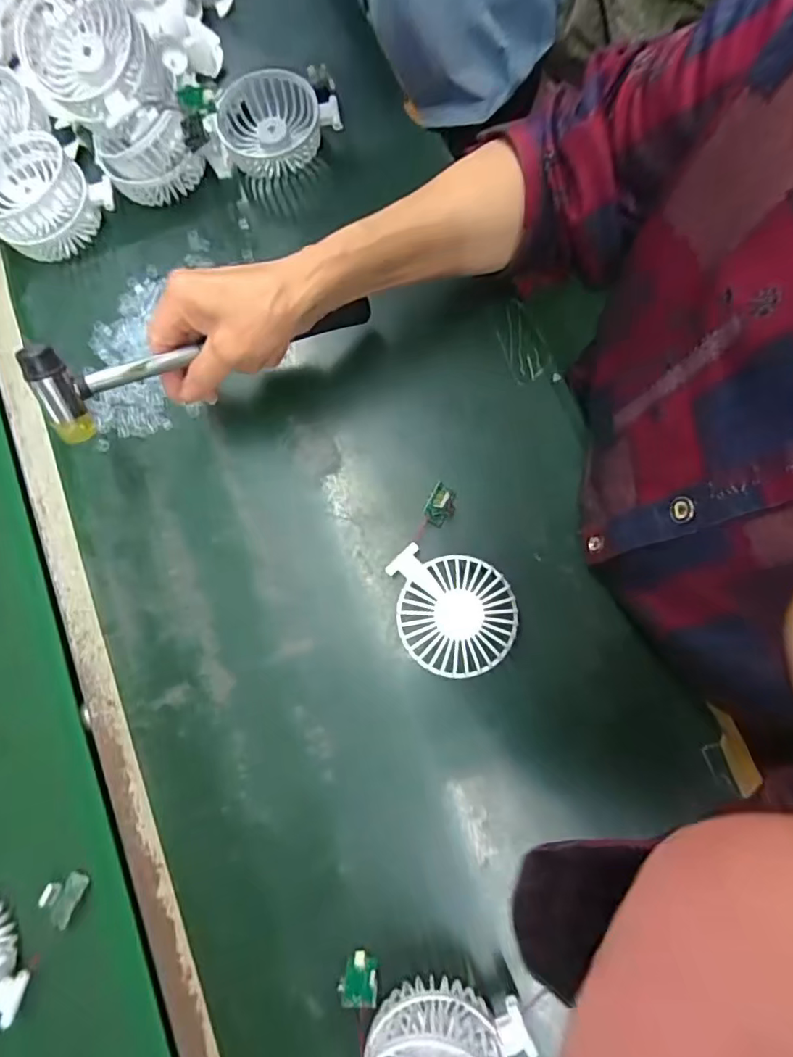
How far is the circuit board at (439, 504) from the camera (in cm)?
39.8
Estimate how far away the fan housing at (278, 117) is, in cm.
46.8
